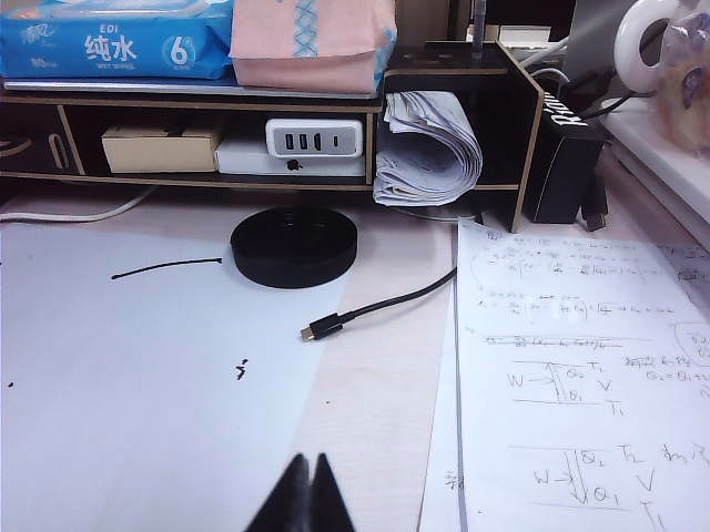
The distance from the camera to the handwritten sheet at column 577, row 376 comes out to 29.7 centimeters.
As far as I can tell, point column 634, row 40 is 47.3 centimeters from the camera.
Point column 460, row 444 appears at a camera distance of 25.9 centimeters.
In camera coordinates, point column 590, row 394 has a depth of 28.6 centimeters.
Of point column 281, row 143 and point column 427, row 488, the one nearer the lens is point column 427, row 488.
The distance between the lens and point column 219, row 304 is 35.4 centimeters.
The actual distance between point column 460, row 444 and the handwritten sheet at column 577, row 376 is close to 8.9 centimeters.
